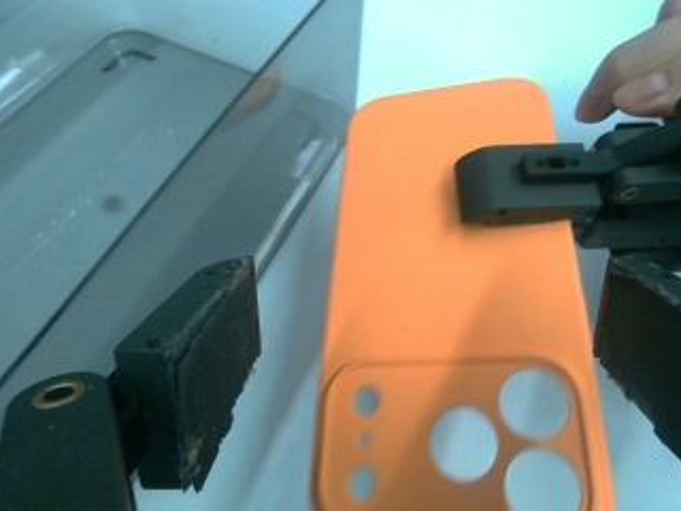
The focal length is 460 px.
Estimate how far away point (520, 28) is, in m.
0.319
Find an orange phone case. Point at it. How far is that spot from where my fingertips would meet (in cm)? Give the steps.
Where the fingertips would meet: at (426, 286), depth ≈ 11.4 cm
Orange phone case: at (458, 307), depth ≈ 13.1 cm
Ahead = object depth - fingertip depth = 13.1 - 11.4 = 1.7 cm
Right of the fingertips ≈ 1.1 cm
Down from the fingertips ≈ 0.7 cm
Straight-line distance = √(ahead² + right² + down²) = √(1.7² + 1.1² + 0.7²) = 2.1 cm
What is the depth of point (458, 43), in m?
0.305
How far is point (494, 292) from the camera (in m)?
0.132
